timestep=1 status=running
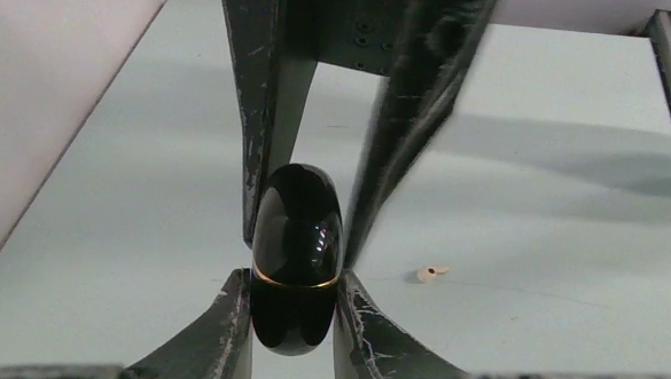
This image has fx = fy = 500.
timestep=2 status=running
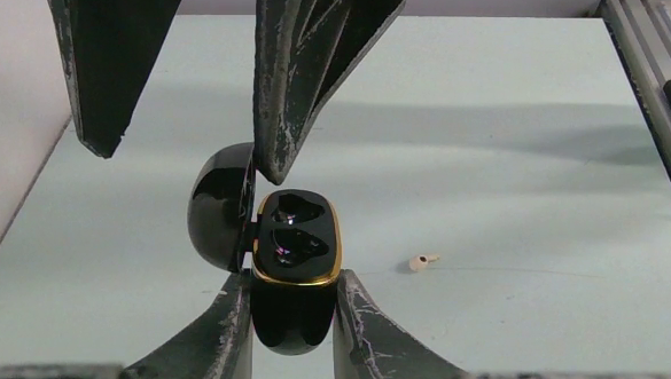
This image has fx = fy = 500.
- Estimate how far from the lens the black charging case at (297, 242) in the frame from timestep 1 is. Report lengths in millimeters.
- 123 mm
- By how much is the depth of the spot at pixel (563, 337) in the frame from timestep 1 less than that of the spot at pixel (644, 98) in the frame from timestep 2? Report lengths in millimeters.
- 196 mm
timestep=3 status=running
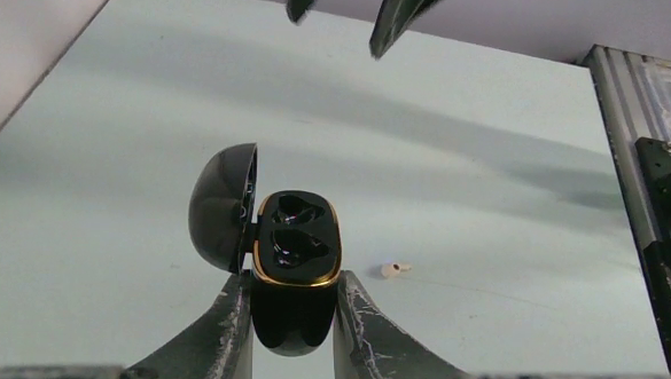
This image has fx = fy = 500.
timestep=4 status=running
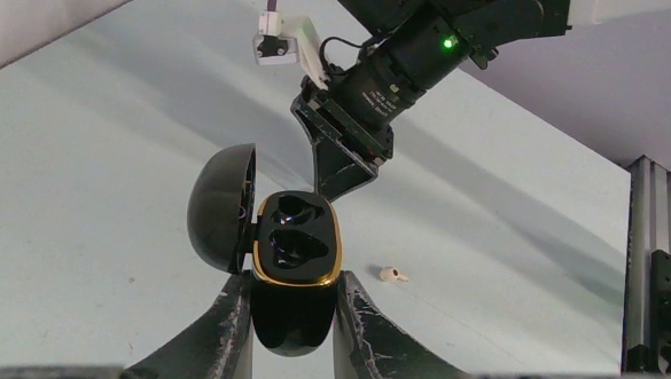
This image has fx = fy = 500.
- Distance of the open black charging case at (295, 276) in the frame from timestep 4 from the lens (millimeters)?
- 118 mm
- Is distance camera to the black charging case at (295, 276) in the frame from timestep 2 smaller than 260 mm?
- Yes
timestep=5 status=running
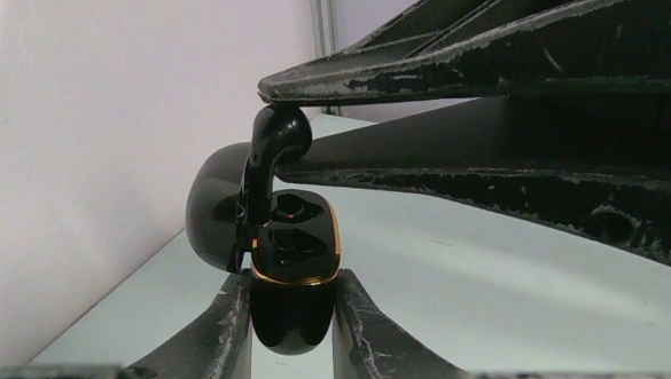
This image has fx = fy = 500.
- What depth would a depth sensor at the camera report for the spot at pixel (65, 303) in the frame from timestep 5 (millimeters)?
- 521 mm
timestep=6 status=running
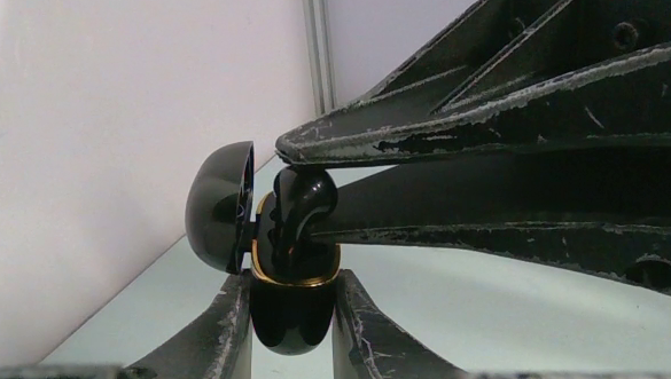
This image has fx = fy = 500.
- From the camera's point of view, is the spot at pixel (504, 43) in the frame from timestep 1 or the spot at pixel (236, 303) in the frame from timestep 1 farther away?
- The spot at pixel (504, 43) in the frame from timestep 1
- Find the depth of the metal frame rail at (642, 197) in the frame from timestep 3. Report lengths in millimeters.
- 597 mm
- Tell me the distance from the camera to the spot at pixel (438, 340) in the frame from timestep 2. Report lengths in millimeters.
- 428 mm
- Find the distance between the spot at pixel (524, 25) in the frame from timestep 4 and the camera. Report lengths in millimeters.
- 363 mm
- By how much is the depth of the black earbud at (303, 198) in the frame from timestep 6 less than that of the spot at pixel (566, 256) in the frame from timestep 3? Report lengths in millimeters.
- 413 mm
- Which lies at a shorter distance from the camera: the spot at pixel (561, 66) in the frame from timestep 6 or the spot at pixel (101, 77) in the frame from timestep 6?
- The spot at pixel (561, 66) in the frame from timestep 6
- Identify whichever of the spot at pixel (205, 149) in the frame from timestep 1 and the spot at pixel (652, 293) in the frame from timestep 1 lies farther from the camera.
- The spot at pixel (205, 149) in the frame from timestep 1
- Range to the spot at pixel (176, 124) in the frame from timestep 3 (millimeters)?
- 562 mm
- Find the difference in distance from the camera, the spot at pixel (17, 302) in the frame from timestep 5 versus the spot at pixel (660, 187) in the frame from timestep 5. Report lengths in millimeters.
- 374 mm
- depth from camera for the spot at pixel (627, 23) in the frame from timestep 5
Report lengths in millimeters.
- 90 mm
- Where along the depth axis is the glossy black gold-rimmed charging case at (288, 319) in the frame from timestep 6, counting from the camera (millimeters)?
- 100 mm
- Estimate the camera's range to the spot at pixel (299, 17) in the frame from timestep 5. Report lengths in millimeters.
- 803 mm
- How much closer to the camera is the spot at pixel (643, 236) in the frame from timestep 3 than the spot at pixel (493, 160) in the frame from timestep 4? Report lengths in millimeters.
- 108 mm
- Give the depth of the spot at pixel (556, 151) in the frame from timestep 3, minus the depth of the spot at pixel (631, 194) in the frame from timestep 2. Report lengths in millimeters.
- 103 mm
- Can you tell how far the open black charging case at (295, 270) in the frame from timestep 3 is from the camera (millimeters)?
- 119 mm
